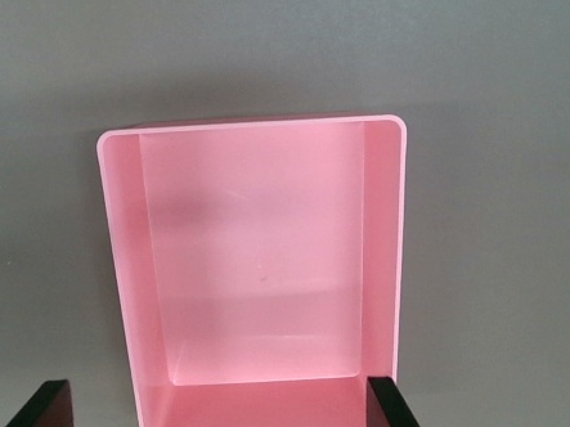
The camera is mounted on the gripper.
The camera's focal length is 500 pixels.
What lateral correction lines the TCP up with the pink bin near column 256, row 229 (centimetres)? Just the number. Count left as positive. -1.8
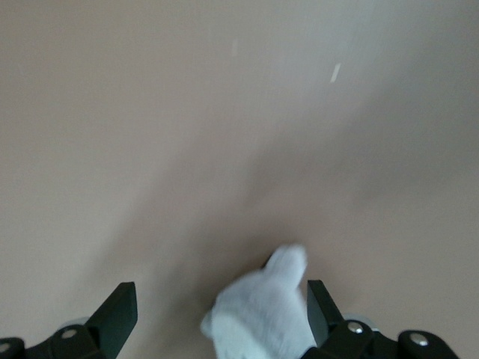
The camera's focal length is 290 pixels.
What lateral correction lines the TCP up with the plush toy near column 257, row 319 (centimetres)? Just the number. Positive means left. -2.2
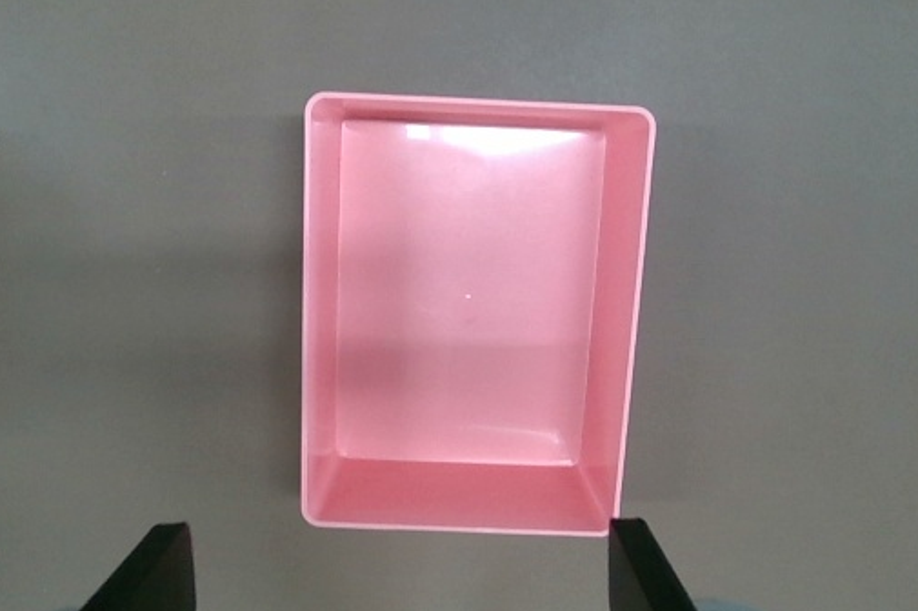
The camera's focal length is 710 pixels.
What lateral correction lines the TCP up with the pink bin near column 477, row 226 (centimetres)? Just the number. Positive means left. -4.0
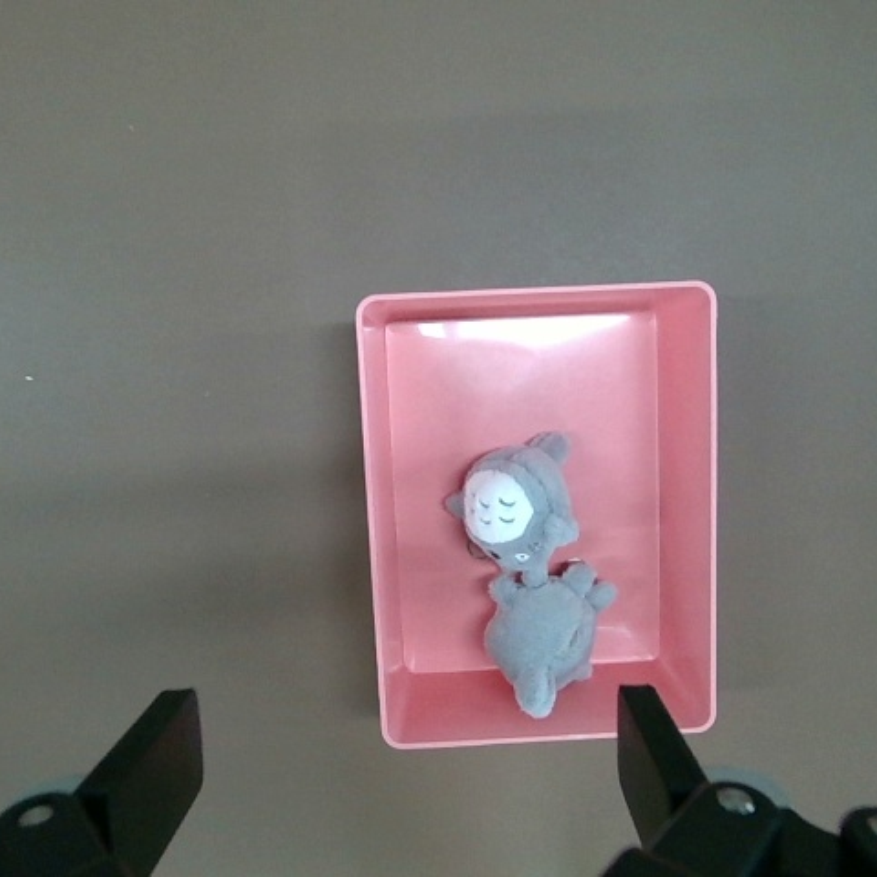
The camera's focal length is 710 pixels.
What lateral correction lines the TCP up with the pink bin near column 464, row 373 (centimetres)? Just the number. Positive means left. -2.2
